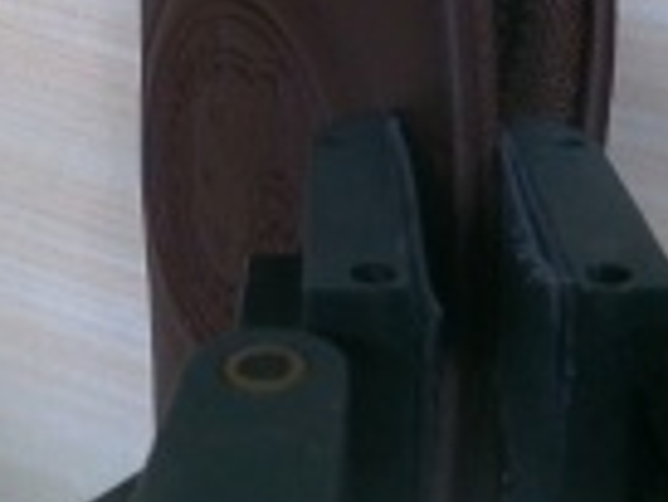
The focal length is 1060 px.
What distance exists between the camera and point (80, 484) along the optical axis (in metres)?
0.204

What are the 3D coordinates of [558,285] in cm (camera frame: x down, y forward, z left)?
(0.2, 7.6, -1.6)

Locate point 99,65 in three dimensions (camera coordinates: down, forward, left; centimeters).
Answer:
(-3.2, 18.0, 4.0)

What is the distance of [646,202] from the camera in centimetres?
17.8

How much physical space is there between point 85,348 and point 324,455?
0.461 ft

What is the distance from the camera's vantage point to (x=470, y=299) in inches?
3.76

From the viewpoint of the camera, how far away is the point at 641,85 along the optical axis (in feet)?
0.564

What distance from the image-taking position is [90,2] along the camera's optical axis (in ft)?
0.581

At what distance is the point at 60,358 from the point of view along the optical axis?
0.646 ft

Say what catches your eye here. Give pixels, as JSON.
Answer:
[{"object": "dark brown zipped pouch", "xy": [343, 41]}]

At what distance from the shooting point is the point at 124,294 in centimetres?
19.2

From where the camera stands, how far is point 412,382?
0.077 meters

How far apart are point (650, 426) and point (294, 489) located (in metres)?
0.028
